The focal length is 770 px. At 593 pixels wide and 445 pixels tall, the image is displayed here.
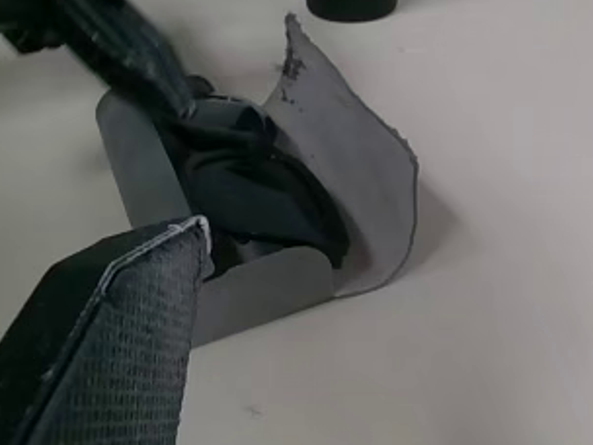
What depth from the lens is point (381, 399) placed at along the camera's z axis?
25.2 centimetres

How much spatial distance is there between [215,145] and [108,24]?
6.4 cm

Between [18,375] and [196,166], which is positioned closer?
[18,375]

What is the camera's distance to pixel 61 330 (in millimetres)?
71

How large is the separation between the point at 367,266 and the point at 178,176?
0.081 m

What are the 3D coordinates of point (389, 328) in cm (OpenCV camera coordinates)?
(3.4, 3.8, 27.9)

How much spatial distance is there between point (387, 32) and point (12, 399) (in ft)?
1.514

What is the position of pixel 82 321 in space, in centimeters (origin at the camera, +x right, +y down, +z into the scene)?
(-1.9, 0.9, 7.2)

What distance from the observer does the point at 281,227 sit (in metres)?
0.286

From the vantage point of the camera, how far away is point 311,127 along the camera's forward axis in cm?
36.4

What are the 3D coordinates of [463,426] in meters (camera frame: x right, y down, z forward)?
(0.052, 0.063, 0.238)

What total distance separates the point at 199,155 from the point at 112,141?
0.049 metres

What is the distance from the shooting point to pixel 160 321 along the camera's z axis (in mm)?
88

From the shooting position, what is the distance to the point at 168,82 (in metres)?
0.319

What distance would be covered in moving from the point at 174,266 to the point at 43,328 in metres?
0.023

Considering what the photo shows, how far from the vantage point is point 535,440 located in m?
0.230

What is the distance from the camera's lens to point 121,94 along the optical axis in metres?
0.325

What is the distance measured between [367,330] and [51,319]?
0.214 meters

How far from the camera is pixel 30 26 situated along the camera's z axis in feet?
1.100
